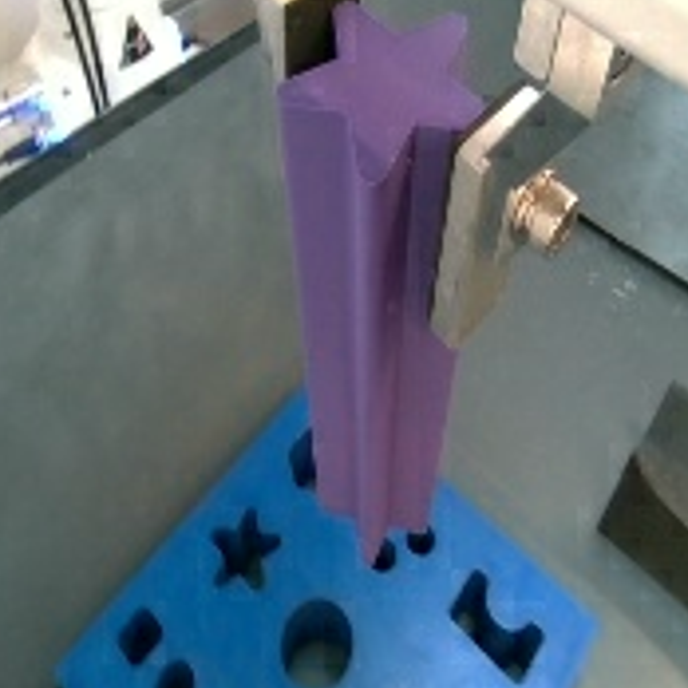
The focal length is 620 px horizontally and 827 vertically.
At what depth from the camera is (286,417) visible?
1.454 ft

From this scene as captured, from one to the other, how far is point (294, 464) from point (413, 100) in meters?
0.334

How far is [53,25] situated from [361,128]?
544 mm

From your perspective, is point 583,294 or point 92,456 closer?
point 92,456

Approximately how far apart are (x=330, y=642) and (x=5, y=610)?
0.201 metres

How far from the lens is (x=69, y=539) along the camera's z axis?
397mm

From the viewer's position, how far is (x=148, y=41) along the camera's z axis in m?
0.585

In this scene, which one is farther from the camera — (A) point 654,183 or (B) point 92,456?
(A) point 654,183

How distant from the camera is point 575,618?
1.211 feet

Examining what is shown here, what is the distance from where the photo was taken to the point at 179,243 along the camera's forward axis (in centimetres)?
44.5

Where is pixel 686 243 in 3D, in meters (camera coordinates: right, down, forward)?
(0.317, -0.070, 0.571)

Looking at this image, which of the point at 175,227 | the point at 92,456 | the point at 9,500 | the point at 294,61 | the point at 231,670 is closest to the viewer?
the point at 294,61

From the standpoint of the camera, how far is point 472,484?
0.473 m

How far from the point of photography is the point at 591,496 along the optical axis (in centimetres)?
46.8

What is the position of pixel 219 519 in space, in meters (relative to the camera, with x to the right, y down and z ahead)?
(-0.081, 0.086, 0.403)

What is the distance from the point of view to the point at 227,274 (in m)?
0.464

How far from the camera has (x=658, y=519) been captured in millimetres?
408

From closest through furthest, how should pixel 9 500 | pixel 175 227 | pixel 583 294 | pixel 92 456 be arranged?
1. pixel 9 500
2. pixel 92 456
3. pixel 175 227
4. pixel 583 294

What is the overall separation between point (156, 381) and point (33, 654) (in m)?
0.149

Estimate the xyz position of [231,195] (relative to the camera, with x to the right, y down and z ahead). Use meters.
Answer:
(-0.085, -0.084, 0.468)

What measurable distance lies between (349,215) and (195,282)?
33.8 cm

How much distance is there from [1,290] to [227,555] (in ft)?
0.619

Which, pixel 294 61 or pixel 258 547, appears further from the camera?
pixel 258 547
